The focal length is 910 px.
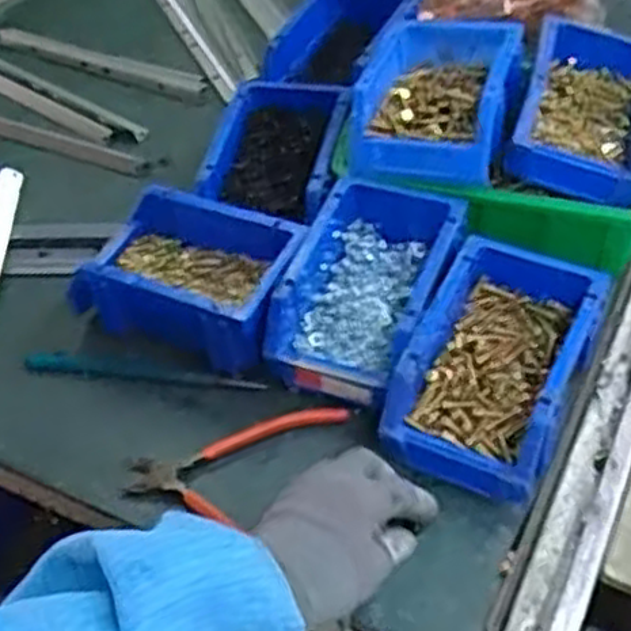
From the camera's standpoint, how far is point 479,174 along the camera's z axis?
0.676m

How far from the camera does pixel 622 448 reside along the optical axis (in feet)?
2.043

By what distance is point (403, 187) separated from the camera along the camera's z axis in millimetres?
696

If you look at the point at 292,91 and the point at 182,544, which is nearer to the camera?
the point at 182,544

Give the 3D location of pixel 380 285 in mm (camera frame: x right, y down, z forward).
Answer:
(50, -23, 697)

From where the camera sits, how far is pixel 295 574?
19.15 inches

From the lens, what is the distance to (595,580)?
22.14 inches

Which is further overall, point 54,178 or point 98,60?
point 98,60

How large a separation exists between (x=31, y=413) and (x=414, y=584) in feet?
1.003

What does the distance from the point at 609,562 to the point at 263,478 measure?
23.1 centimetres

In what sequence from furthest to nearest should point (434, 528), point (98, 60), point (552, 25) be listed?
1. point (98, 60)
2. point (552, 25)
3. point (434, 528)

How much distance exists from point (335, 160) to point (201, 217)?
0.113 metres

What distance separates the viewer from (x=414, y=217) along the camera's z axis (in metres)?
0.711

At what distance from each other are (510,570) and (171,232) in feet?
1.195

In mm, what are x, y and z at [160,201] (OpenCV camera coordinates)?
(-118, -87, 699)

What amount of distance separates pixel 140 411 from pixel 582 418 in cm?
31.6

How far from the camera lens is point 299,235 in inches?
26.06

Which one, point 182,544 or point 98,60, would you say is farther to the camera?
point 98,60

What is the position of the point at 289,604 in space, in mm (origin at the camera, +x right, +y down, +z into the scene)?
(-12, 140, 437)

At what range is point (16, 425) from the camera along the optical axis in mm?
663

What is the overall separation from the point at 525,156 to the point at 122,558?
413 mm

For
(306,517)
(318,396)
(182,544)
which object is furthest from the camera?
(318,396)

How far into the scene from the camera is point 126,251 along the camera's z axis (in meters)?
0.719
